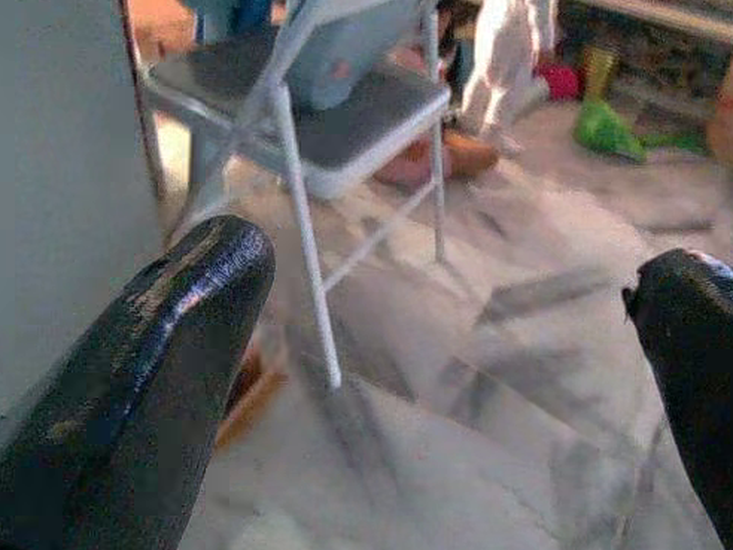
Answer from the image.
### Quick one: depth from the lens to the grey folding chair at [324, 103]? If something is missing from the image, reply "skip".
884 mm

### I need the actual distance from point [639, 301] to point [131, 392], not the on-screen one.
78 mm

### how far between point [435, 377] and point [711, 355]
1002 mm

